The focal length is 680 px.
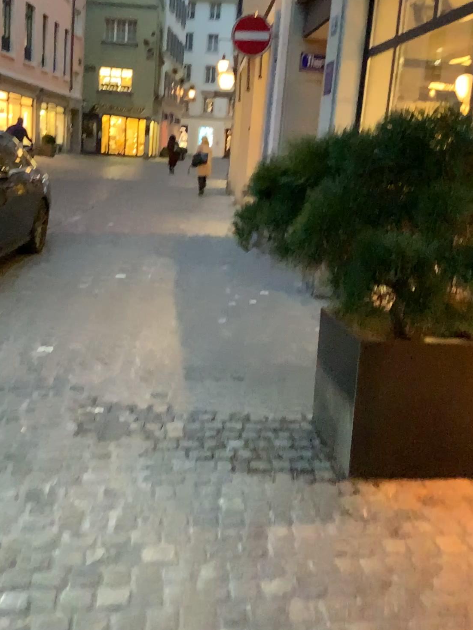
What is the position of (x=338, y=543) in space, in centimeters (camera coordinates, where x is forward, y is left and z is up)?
(244, -35, -79)

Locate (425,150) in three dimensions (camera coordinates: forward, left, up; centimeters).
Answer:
(252, -70, 61)

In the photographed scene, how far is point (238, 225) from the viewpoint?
2850mm

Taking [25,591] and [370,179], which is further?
[370,179]

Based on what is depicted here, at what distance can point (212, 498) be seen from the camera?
8.81 ft

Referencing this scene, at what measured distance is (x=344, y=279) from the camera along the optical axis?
2444 mm

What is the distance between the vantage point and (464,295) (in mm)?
2445

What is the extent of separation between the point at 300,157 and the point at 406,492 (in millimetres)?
1453

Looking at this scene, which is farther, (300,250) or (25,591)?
(300,250)

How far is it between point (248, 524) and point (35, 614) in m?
0.83

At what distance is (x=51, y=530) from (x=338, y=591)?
3.22 feet

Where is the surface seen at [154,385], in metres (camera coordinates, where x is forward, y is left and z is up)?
(3.90, 0.46, -0.40)

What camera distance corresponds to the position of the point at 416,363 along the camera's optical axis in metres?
2.76

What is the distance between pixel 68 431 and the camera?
10.5ft

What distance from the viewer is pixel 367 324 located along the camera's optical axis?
2.43 metres

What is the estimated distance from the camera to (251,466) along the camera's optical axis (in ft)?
9.76

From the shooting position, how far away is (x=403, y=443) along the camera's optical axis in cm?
284

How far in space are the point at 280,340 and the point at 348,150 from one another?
2453mm

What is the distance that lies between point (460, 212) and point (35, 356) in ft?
9.21

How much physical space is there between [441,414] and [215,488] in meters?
0.96
